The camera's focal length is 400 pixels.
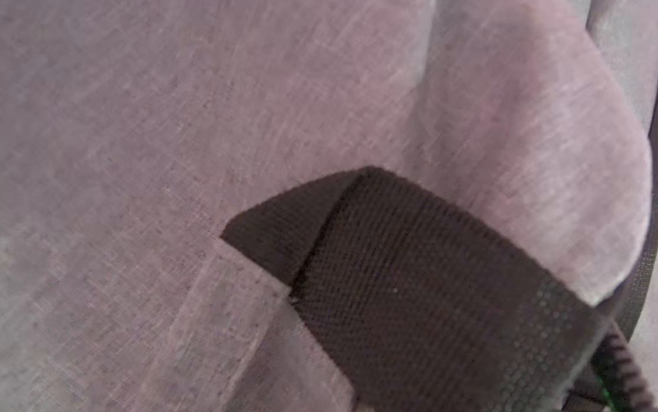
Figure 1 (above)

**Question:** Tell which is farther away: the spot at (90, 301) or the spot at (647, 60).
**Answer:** the spot at (647, 60)

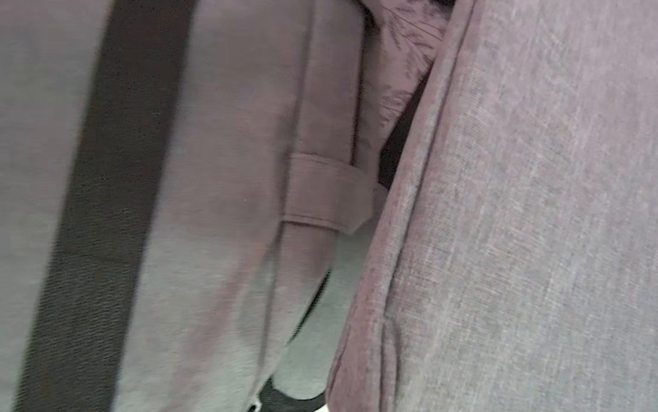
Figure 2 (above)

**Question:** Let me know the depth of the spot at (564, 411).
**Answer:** approximately 0.115 m

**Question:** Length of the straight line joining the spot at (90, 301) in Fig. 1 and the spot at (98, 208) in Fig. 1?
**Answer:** approximately 0.019 m

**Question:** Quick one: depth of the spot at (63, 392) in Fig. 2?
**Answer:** approximately 0.176 m

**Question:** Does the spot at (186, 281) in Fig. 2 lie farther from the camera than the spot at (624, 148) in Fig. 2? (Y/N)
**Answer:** Y

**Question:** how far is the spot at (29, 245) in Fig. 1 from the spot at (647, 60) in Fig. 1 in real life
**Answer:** approximately 0.286 m

